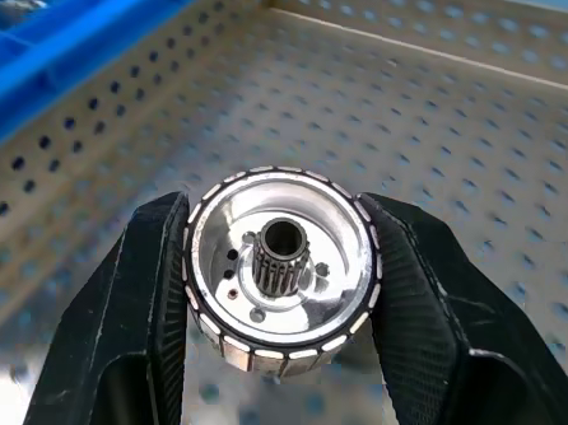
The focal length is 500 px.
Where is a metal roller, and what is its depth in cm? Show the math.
Location: (280, 274)
Edges: (273, 374), (291, 168)
Apparent size = √((291 - 273)² + (374 - 168)²) = 207 px
Actual size ≈ 3.6 cm
Depth = focal length × actual size / apparent size = 500 × 3.6 / 207 = 8.7 cm
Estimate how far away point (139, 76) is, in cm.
25.8
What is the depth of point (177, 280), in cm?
7.7
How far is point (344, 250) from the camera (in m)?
0.08
